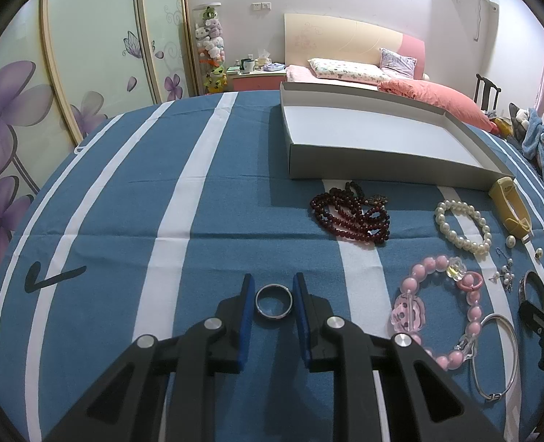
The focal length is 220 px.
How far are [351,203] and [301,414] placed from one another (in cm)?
14.7

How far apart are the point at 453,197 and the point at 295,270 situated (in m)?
0.190

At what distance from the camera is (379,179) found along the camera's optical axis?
0.608 feet

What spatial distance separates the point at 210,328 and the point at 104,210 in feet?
0.608

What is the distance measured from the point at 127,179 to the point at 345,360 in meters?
0.250

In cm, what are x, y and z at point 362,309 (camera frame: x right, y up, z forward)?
(5.3, -5.2, 11.5)

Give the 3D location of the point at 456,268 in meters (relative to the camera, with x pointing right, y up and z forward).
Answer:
(0.133, -0.034, 0.118)

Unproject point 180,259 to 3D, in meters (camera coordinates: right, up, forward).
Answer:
(-0.062, -0.026, 0.140)

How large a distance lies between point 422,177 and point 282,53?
83.84 inches

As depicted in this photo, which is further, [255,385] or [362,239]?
[362,239]

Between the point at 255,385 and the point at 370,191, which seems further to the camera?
the point at 370,191

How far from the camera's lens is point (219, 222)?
16.1 centimetres

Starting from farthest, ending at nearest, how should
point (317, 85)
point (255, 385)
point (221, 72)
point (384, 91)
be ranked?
point (221, 72) > point (384, 91) > point (317, 85) > point (255, 385)

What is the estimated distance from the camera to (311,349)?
0.065 m

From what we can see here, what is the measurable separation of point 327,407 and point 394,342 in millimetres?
59

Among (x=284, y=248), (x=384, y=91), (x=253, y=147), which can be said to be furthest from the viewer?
(x=384, y=91)

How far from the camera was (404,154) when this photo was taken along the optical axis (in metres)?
0.160

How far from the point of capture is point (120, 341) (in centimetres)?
10.0

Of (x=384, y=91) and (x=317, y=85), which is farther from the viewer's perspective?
(x=384, y=91)

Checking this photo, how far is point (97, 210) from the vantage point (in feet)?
0.576

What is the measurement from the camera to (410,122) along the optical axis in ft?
0.958

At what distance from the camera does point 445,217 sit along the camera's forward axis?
0.526 feet

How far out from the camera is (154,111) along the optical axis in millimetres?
345
